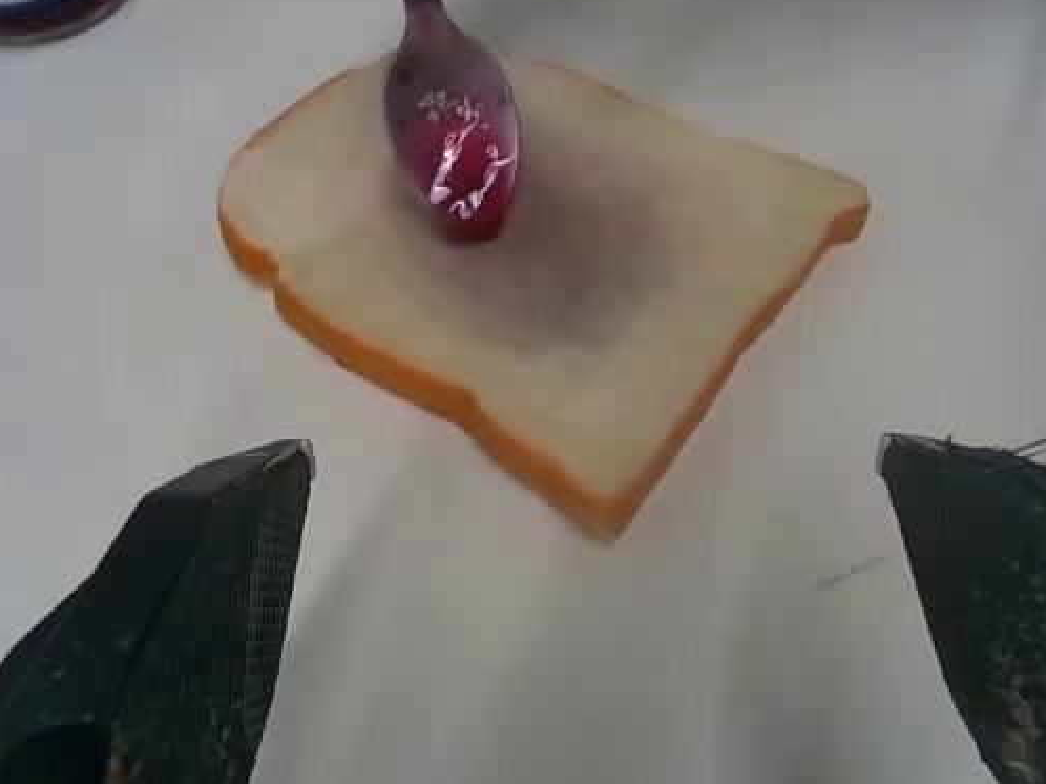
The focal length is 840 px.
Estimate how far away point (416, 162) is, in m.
0.176
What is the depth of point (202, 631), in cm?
7.0
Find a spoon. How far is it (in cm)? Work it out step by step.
Pixel: (450, 106)
Edge pixels: (387, 71), (488, 51)
Apparent size = sqrt((488 - 387)^2 + (71 - 51)^2) = 103 px
True size: about 2.2 cm
Depth = focal length * true size / apparent size = 840 * 2.2 / 103 = 17.9 cm
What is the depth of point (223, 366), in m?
0.181
